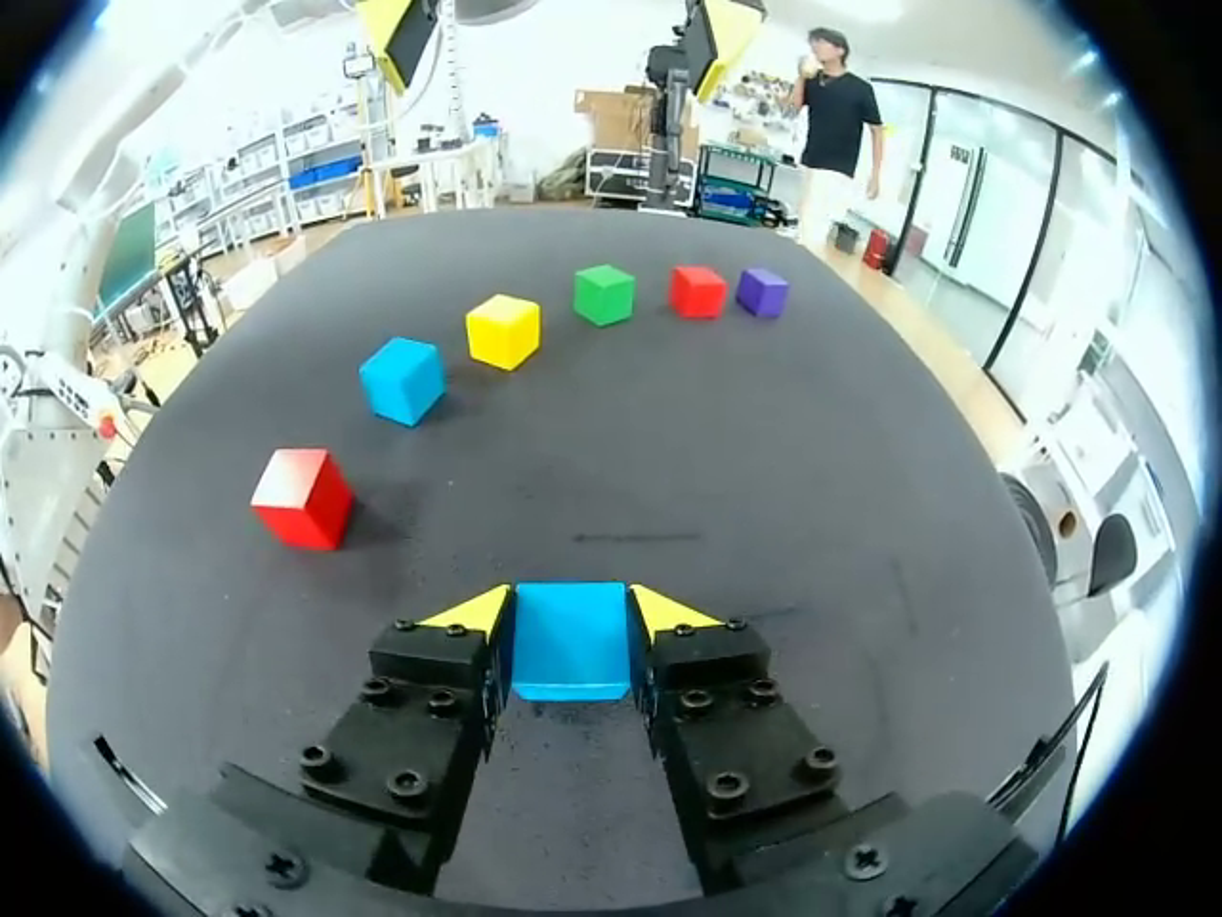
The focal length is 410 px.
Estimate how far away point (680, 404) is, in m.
0.213
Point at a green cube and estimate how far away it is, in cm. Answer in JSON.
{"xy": [604, 291], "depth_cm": 24.6}
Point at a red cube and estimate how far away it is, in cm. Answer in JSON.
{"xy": [302, 497], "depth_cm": 12.1}
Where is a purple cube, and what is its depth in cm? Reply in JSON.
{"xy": [760, 291], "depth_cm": 28.0}
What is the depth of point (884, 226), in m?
3.025
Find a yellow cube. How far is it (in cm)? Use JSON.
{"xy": [503, 325], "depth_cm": 20.7}
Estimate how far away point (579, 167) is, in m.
3.281
